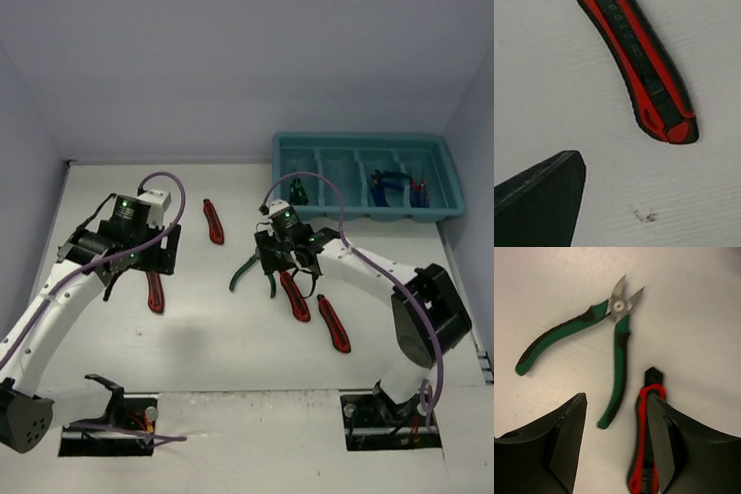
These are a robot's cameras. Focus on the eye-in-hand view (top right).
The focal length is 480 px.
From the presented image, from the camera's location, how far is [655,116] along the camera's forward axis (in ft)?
1.07

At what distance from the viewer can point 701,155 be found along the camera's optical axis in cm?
34.1

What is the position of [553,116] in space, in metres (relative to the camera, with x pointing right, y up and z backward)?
(-0.044, 0.005, -0.356)

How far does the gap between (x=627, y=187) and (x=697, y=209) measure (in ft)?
0.18

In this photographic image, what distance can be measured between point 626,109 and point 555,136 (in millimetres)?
55

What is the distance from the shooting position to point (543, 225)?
0.12 metres

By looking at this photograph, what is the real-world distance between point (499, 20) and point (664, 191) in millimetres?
166

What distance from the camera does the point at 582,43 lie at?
0.34 metres

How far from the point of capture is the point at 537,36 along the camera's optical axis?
0.34m

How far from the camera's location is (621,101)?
0.34 meters

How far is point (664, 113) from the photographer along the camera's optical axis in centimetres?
32.2

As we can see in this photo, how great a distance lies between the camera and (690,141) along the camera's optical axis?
1.086ft

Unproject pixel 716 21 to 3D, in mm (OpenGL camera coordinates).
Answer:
(67, 70, -318)

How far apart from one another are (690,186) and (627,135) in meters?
0.06

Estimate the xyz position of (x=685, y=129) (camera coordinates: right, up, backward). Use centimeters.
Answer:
(4.7, -0.4, -32.5)

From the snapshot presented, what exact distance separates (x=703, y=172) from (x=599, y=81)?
0.324 ft

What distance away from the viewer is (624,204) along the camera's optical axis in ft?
1.18

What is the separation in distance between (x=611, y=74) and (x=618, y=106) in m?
0.02
